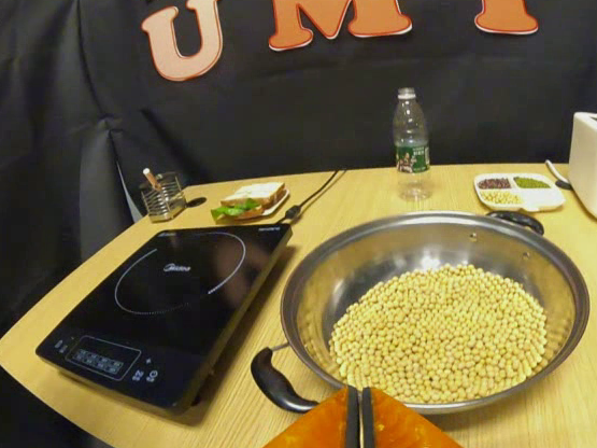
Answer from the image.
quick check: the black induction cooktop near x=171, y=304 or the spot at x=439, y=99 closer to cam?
black induction cooktop near x=171, y=304
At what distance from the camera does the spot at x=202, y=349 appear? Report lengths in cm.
29.2
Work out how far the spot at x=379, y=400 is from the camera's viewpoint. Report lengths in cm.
12.0
